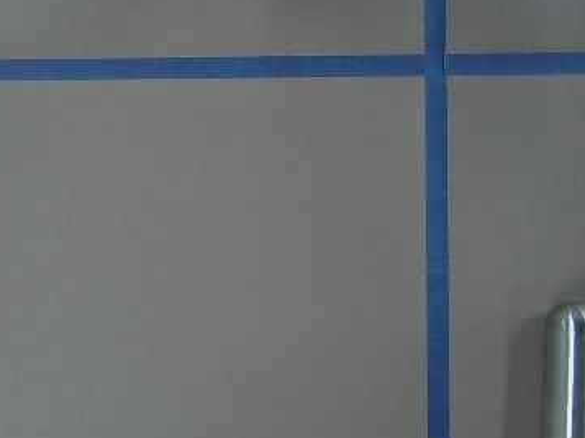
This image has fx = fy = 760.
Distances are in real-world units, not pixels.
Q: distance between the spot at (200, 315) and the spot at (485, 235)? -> Approximately 0.134 metres
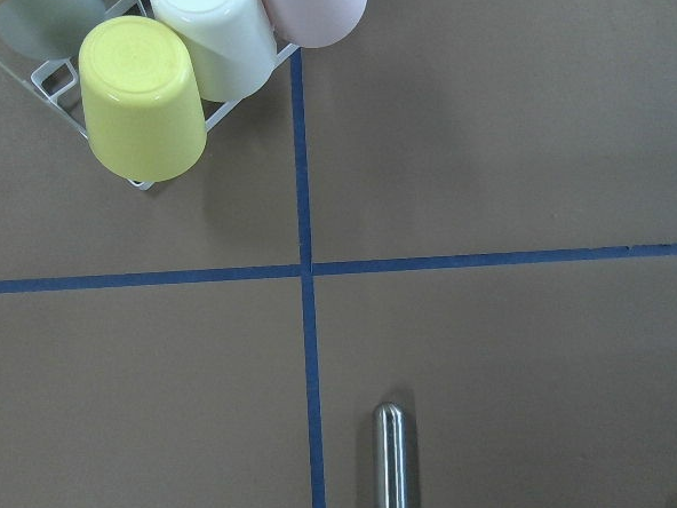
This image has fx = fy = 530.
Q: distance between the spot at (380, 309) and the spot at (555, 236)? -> Approximately 0.156 metres
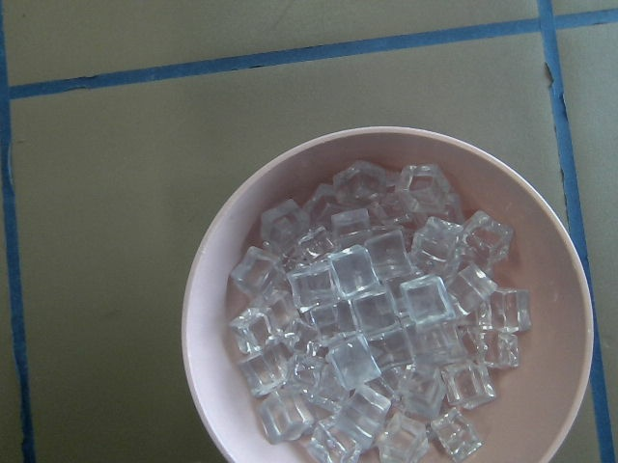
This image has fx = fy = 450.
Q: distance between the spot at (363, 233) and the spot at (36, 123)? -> Approximately 0.257 metres
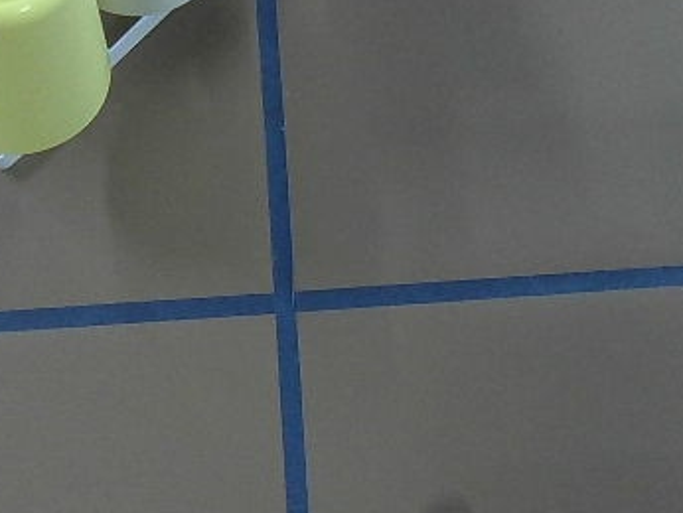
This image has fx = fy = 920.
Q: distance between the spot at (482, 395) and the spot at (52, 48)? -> Approximately 0.239 metres
